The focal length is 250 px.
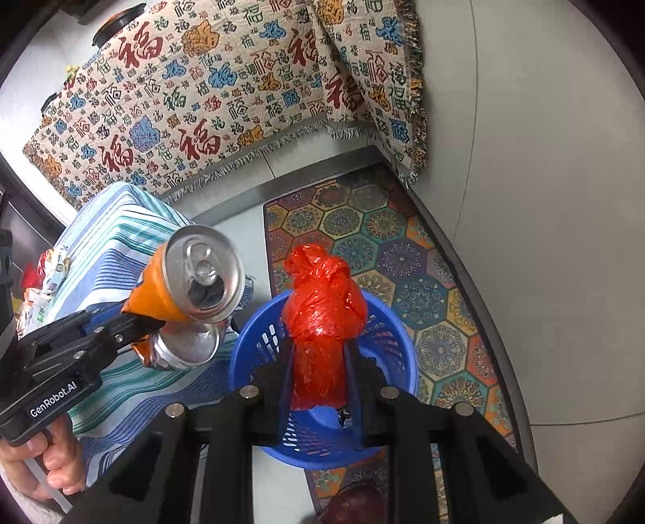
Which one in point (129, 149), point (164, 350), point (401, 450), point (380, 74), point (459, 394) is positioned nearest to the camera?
point (401, 450)

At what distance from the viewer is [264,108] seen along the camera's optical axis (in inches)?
21.09

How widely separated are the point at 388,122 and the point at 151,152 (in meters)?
0.636

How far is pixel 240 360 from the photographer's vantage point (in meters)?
0.332

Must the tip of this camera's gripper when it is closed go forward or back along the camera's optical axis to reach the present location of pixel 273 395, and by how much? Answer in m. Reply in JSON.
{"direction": "back", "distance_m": 0.052}

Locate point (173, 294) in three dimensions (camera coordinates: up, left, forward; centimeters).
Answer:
(-0.7, 6.8, 10.1)

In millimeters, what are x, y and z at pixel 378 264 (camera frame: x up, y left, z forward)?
(37, -157, 629)

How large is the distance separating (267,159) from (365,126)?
0.317 meters

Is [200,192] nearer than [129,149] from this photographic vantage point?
No

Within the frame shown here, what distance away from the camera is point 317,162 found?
0.770 m

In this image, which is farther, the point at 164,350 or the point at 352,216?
the point at 352,216

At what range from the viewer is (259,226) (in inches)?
32.51

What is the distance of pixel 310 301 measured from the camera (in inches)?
4.70

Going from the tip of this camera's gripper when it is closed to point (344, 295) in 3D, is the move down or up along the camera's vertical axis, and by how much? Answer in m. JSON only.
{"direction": "up", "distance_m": 0.028}

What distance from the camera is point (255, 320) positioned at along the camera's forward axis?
0.350 metres

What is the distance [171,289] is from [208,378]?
29.4 centimetres

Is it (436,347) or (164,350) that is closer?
(164,350)

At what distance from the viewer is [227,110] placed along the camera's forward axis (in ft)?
1.680

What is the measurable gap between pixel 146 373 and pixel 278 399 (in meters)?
0.249

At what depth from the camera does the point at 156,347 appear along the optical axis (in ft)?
0.396

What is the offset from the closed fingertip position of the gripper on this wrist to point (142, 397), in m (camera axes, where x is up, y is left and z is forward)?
(-0.109, 0.217, 0.091)

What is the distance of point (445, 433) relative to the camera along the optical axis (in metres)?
0.060

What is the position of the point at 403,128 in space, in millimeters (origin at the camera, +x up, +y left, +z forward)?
(292, -166, 395)

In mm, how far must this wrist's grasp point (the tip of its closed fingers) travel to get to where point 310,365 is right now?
26

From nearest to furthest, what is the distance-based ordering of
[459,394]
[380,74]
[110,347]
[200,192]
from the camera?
[110,347], [380,74], [459,394], [200,192]

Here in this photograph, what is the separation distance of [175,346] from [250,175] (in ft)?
2.398

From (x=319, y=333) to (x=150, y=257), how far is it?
308 millimetres
